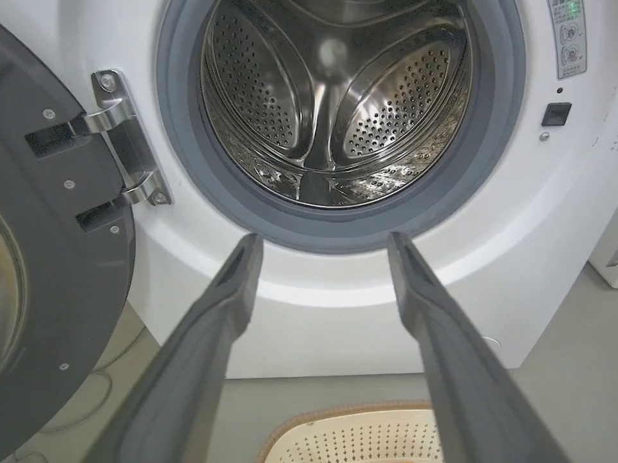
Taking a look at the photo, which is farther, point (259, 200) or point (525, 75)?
point (259, 200)

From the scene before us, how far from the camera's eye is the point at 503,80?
260 millimetres

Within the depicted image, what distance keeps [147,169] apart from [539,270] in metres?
0.48

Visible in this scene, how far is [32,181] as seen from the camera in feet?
0.84

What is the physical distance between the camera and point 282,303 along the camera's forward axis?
441mm

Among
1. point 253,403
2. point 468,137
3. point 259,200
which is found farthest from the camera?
point 253,403

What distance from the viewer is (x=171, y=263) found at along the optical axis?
40.5 centimetres

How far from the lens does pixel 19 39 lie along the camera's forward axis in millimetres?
251

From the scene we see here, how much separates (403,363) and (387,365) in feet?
0.10

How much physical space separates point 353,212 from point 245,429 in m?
0.42

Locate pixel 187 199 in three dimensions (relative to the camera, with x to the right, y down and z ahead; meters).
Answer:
(-0.138, -0.036, 0.369)

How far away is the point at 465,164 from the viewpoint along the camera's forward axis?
0.33 m

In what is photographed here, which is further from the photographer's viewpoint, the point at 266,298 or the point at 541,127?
the point at 266,298

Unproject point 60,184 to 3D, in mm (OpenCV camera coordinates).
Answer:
(-206, -39, 270)

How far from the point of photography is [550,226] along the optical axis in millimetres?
333

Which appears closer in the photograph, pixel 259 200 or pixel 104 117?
pixel 104 117

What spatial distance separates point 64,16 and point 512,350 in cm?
69.4

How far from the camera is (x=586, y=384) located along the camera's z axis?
0.52 meters

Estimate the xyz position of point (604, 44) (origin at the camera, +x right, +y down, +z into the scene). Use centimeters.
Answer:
(24.7, -15.7, 23.2)

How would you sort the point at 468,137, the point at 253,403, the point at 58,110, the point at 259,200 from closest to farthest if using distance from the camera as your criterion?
the point at 58,110 < the point at 468,137 < the point at 259,200 < the point at 253,403

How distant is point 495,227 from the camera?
364mm

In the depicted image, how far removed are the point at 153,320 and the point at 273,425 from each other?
0.27 m

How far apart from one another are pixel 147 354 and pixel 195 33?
659 mm
